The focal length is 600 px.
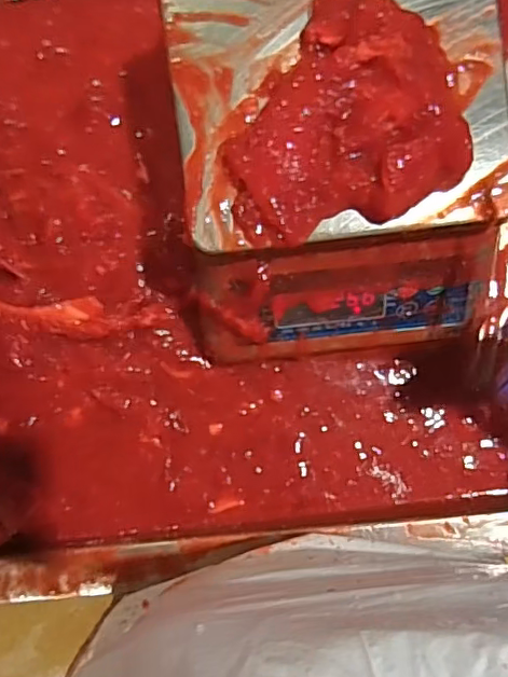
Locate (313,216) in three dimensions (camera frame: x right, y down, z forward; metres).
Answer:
(0.040, -0.080, 0.413)

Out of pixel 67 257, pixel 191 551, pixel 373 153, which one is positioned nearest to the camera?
pixel 373 153

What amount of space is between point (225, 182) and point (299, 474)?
24.6cm

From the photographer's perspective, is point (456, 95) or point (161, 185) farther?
point (161, 185)

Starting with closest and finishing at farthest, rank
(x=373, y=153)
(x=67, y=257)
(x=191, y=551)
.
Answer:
(x=373, y=153) < (x=191, y=551) < (x=67, y=257)

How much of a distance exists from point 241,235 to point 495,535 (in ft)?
1.050

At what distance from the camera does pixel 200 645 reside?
9.71 inches

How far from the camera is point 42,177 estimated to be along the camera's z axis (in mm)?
531

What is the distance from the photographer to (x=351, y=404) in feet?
1.696

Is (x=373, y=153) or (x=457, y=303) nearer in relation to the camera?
(x=373, y=153)

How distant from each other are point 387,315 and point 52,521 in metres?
0.325

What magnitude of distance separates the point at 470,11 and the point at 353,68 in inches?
3.78

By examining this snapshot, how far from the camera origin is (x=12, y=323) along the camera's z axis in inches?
20.00

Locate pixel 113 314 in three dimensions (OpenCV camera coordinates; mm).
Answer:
(-116, -18, 512)

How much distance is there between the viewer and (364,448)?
20.27 inches

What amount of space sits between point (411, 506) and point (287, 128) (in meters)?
0.320

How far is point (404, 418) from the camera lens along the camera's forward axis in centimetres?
51.6

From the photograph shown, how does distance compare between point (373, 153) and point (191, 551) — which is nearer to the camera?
point (373, 153)

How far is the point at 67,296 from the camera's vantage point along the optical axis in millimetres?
521

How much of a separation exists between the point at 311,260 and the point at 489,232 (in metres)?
0.134

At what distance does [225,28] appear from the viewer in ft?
1.414

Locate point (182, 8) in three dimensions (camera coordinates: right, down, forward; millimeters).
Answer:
(-46, -217, 433)

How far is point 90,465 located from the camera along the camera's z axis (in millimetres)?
506
